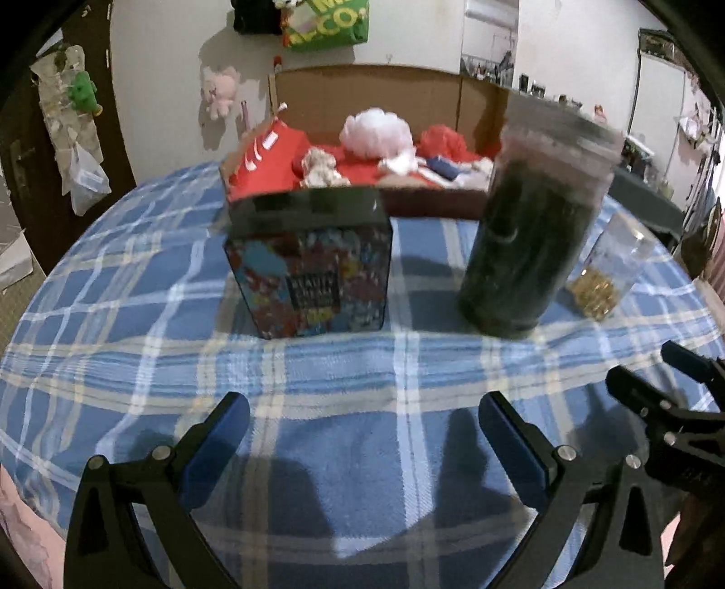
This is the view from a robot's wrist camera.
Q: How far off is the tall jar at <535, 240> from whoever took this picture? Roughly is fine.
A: 10cm.
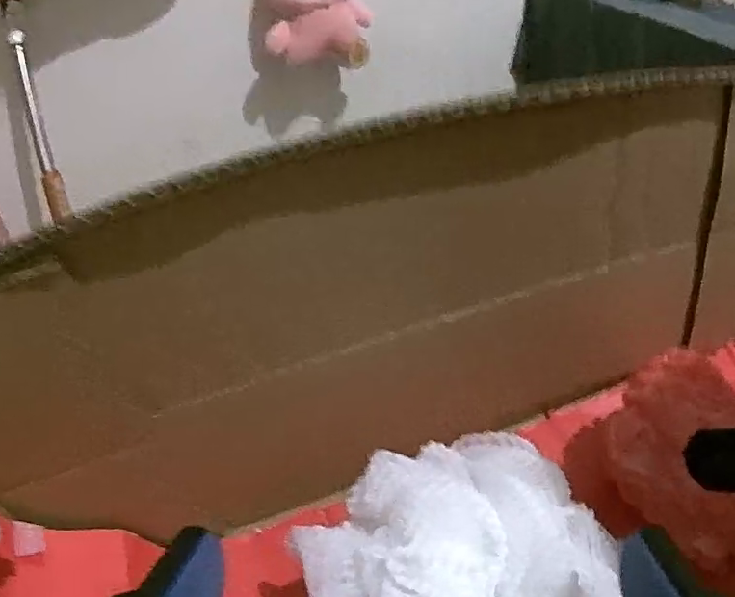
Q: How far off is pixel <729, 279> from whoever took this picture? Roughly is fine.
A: 22cm.
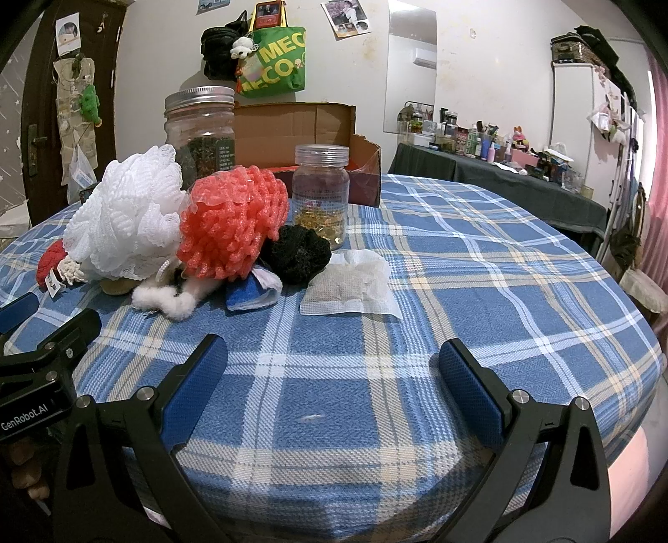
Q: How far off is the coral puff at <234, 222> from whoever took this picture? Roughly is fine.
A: 11cm.
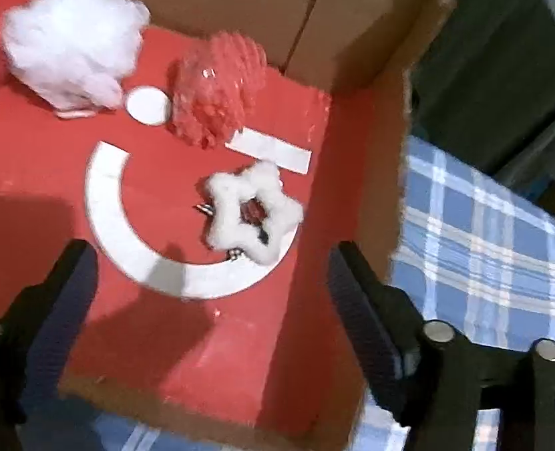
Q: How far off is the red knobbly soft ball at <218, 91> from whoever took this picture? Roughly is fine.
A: 24cm.
